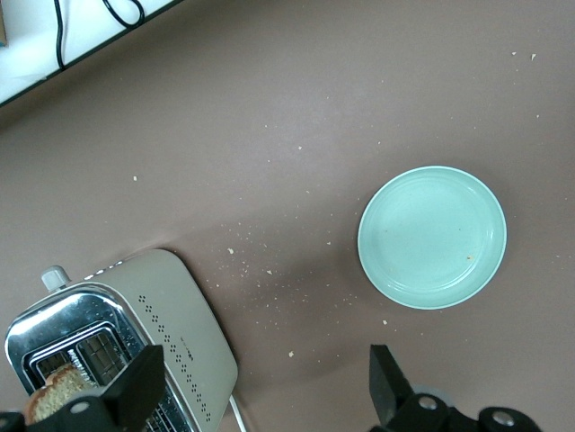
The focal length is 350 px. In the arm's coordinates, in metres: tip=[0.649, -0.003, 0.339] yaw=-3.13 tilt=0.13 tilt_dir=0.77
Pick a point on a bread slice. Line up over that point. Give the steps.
Bread slice: at (66, 382)
Spot straight below the gripper: (306, 220)
Offset right in the image: about -0.241 m
Offset up in the image: about -0.136 m
Image right, in the arm's axes = (cos(yaw), sin(yaw)) = (cos(-3.13), sin(-3.13)) = (-1.000, -0.012)
Image up, in the arm's axes = (-sin(yaw), cos(yaw)) = (0.012, -1.000)
Move = offset right * image right + offset up * image up = -0.241 * (-1.000, -0.012) + (-0.136) * (0.012, -1.000) = (0.239, 0.139) m
Target = tip + move = (0.649, -0.003) + (0.239, 0.139) = (0.888, 0.136) m
Length of the move = sqrt(0.239^2 + 0.139^2) = 0.276 m
Lined up already (within 0.02 m)? 0.276 >= 0.02, so no
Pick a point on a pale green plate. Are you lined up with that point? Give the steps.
Pale green plate: at (432, 238)
Spot straight below the gripper: (306, 220)
Offset right in the image: about 0.178 m
Offset up in the image: about -0.024 m
Image right, in the arm's axes = (cos(yaw), sin(yaw)) = (cos(-3.13), sin(-3.13)) = (-1.000, -0.012)
Image up, in the arm's axes = (-sin(yaw), cos(yaw)) = (0.012, -1.000)
Move = offset right * image right + offset up * image up = 0.178 * (-1.000, -0.012) + (-0.024) * (0.012, -1.000) = (-0.178, 0.022) m
Target = tip + move = (0.649, -0.003) + (-0.178, 0.022) = (0.471, 0.019) m
Length of the move = sqrt((-0.178)^2 + 0.022^2) = 0.179 m
Lined up (within 0.02 m)? 0.179 >= 0.02, so no
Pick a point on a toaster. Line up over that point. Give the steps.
Toaster: at (92, 324)
Spot straight below the gripper: (306, 220)
Offset right in the image: about -0.206 m
Offset up in the image: about -0.073 m
Image right, in the arm's axes = (cos(yaw), sin(yaw)) = (cos(-3.13), sin(-3.13)) = (-1.000, -0.012)
Image up, in the arm's axes = (-sin(yaw), cos(yaw)) = (0.012, -1.000)
Move = offset right * image right + offset up * image up = -0.206 * (-1.000, -0.012) + (-0.073) * (0.012, -1.000) = (0.205, 0.075) m
Target = tip + move = (0.649, -0.003) + (0.205, 0.075) = (0.854, 0.072) m
Length of the move = sqrt(0.205^2 + 0.075^2) = 0.218 m
Lined up already (within 0.02 m)? 0.218 >= 0.02, so no
